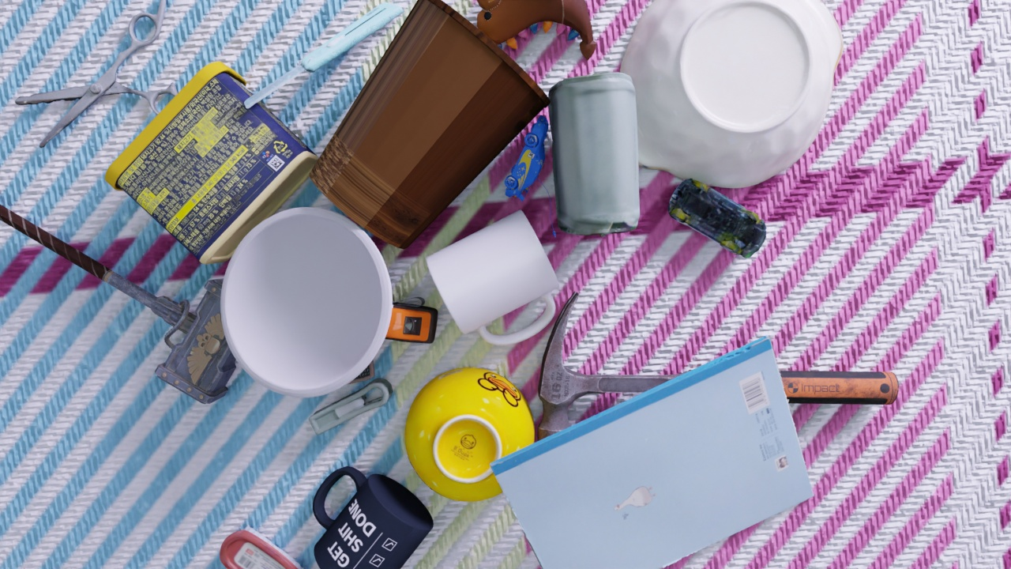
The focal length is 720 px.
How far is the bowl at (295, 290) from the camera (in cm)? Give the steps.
Opposite edges: (306, 208), (306, 397)
Actual size ≈ 15.3 cm
Apparent size = 397 − 208 = 189 px
Distance = focal length × actual size / apparent size = 720 × 15.3 / 189 = 58.3 cm
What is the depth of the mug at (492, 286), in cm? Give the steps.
Opposite edges: (474, 233), (528, 339)
Actual size ≈ 10.3 cm
Apparent size = √((528 − 474)² + (339 − 233)²) = 119 px
Distance = focal length × actual size / apparent size = 720 × 10.3 / 119 = 62.3 cm
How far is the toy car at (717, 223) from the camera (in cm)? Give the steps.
Opposite edges: (672, 192), (763, 243)
Actual size ≈ 9.2 cm
Apparent size = √((763 − 672)² + (243 − 192)²) = 104 px
Distance = focal length × actual size / apparent size = 720 × 9.2 / 104 = 63.7 cm
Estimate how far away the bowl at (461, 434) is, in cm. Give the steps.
Opposite edges: (469, 367), (469, 501)
Actual size ≈ 11.6 cm
Apparent size = 501 − 367 = 134 px
Distance = focal length × actual size / apparent size = 720 × 11.6 / 134 = 62.3 cm
